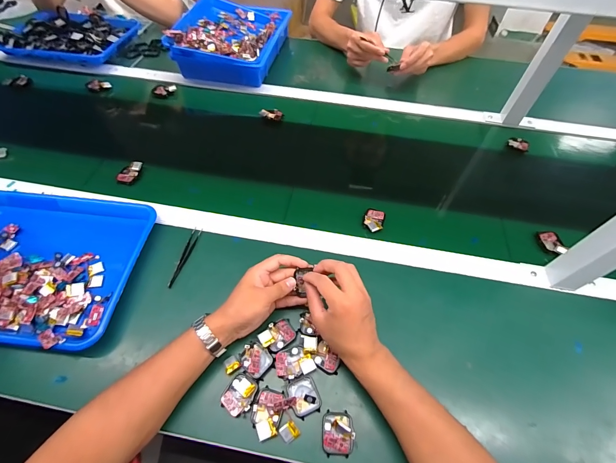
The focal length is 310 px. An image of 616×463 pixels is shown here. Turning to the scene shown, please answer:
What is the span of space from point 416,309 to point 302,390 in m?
0.211

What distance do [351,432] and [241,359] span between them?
170 millimetres

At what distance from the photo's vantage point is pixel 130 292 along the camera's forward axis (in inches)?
18.33

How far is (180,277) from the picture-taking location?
1.634 ft

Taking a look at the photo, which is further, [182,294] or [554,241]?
[554,241]

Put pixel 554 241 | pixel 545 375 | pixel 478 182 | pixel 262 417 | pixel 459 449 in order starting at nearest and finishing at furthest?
1. pixel 459 449
2. pixel 262 417
3. pixel 545 375
4. pixel 554 241
5. pixel 478 182

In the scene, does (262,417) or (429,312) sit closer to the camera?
(262,417)

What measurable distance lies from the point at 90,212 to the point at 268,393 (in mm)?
425

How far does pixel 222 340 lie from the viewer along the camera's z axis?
40.4 cm

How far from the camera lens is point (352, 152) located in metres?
1.189

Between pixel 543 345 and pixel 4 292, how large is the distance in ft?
2.596

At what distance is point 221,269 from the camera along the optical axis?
0.516m

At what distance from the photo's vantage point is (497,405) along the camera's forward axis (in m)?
0.412

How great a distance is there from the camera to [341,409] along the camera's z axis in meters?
0.401

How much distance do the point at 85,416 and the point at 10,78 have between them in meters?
0.889

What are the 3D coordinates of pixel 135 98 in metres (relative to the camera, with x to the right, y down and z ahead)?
(-0.565, -0.433, 1.005)

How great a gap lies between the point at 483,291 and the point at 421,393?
8.59 inches

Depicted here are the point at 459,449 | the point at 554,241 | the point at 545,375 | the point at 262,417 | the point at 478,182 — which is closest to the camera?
the point at 459,449

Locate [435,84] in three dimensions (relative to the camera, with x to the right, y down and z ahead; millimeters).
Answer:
(397, -458, 958)

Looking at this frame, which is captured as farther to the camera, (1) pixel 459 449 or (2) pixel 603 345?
(2) pixel 603 345

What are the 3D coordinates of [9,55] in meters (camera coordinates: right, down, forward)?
(-0.809, -0.477, 0.833)

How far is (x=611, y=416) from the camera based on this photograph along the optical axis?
39.8cm

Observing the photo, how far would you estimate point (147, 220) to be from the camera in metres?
0.522
